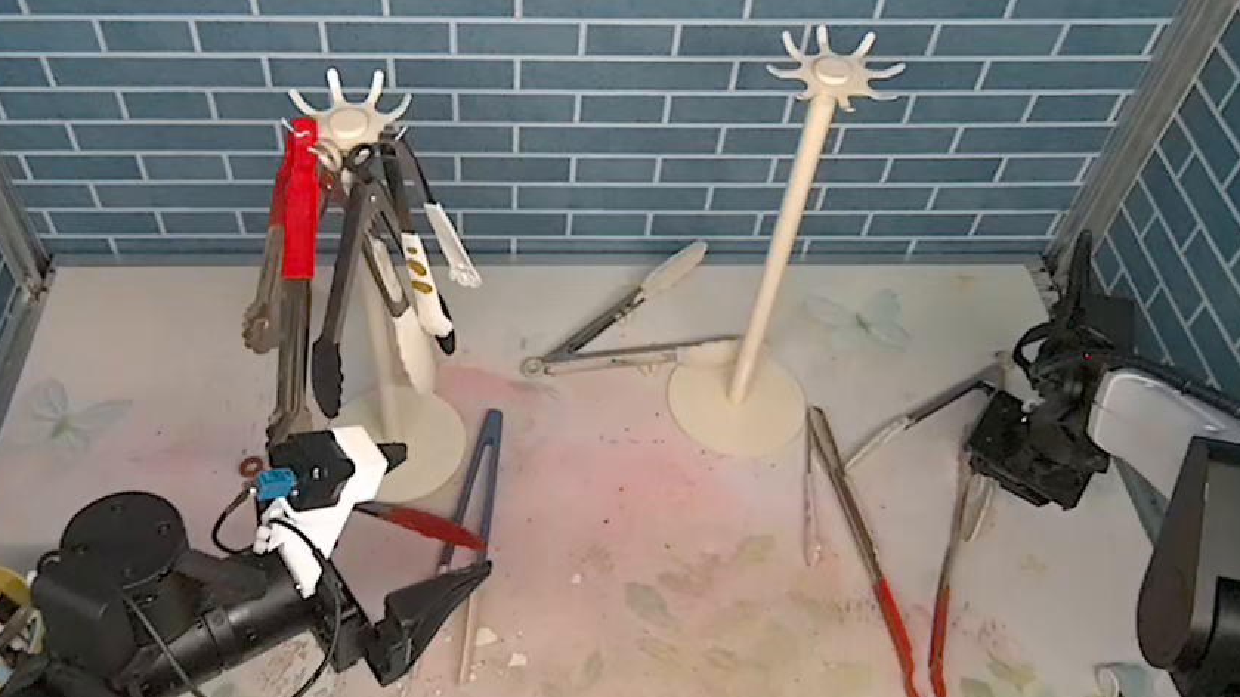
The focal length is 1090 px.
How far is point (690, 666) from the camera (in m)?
0.931
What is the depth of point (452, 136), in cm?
113.3
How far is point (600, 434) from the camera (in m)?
1.086
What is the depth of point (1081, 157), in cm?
117.7
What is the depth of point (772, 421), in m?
1.102
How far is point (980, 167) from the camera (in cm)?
118.1
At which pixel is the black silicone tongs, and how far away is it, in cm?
(379, 182), 75.9 cm
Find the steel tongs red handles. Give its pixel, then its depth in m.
(831, 451), 1.057 m
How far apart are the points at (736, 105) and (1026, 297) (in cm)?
41.6
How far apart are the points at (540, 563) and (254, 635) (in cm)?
44.6
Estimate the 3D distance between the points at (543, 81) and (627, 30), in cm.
9.9
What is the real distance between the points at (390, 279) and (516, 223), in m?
0.431
